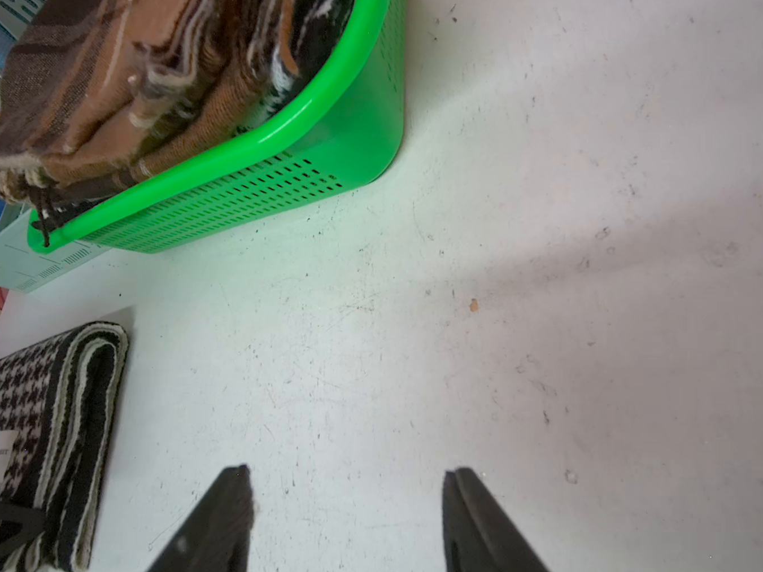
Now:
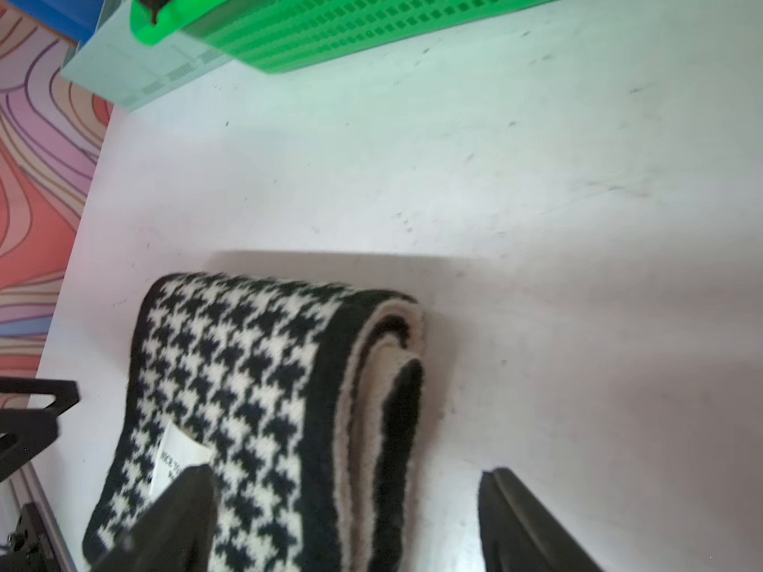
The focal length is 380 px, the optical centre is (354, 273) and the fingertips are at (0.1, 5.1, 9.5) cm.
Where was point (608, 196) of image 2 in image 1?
[357, 313]
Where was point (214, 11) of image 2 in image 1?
[97, 227]
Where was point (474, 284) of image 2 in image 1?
[297, 385]
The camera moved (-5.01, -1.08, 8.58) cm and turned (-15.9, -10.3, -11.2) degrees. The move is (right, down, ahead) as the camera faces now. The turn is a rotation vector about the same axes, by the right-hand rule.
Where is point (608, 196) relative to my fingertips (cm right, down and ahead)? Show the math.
Match in image 1: (357, 313)
Lens distortion: small
Without the rotation = (357, 313) rotated by (15.9, 10.3, 11.2) degrees = (429, 214)
Parallax in x = 429 − 608 = -179 px
Pixels from centre = 429 − 354 = 75 px
Depth = (focal length × move right − pixels from centre × move ahead) / parallax = (380 × (-5.01) − 75 × 8.58) / (-179) = (-1903.8 − 643.5) / (-179) = -2547.3 / (-179) = 14.2 cm
Right of the camera ≈ 9.5 cm
Down from the camera ≈ -2.7 cm
Offset = (right, down, depth) − fingertips = (9.5, -2.7, 14.2) − (0.1, 5.1, 9.5) = (9.4, -7.8, 4.7) cm
If I closed now, would that point be between the fingertips? no
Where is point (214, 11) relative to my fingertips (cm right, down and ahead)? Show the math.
Match in image 1: (97, 227)
Lens distortion: small, but non-square pixels can throw off triangulation
Estimated depth ≈ 21.3 cm
Right of the camera ≈ -7.9 cm
Down from the camera ≈ -13.8 cm
Offset = (right, down, depth) − fingertips = (-7.9, -13.8, 21.3) − (0.1, 5.1, 9.5) = (-8.0, -18.9, 11.8) cm
If I closed now, would that point be between the fingertips? no
